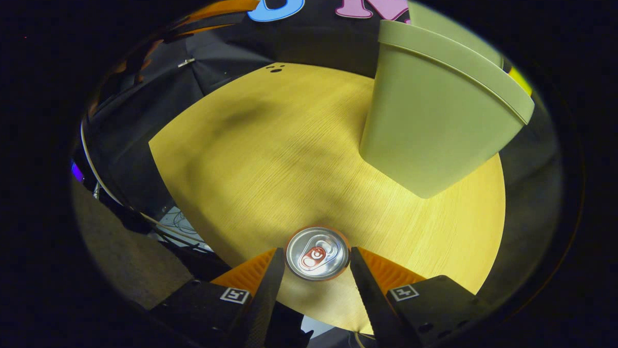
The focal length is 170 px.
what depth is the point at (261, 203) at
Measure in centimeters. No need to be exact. 25
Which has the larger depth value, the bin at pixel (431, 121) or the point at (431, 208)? point at (431, 208)
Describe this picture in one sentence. A wide-angle view from a gripper shows a drink can between its two fingers and a pale green container standing on a yellowish wooden tabletop.
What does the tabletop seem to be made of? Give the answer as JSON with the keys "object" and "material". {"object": "tabletop", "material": "wood or wood-effect board"}
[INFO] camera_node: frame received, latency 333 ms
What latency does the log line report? 333 ms
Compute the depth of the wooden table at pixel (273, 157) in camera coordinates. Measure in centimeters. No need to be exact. 30
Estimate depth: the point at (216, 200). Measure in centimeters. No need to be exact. 26
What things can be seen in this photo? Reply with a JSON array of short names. ["drink can", "green container", "wooden tabletop", "gripper fingers", "blue letter shape", "pink letter shape"]
